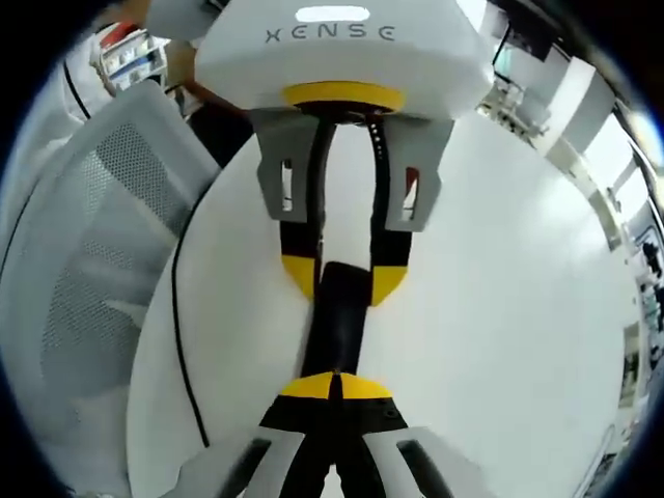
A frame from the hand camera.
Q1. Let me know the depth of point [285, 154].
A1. The camera is 9.3 centimeters from point [285, 154].

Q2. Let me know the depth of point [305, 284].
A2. The camera is 14.8 centimeters from point [305, 284].

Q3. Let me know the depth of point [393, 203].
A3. The camera is 10.3 centimeters from point [393, 203].

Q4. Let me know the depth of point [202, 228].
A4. The camera is 19.0 centimeters from point [202, 228].

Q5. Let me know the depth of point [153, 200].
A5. The camera is 18.0 centimeters from point [153, 200].

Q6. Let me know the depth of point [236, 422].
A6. The camera is 12.9 centimeters from point [236, 422].

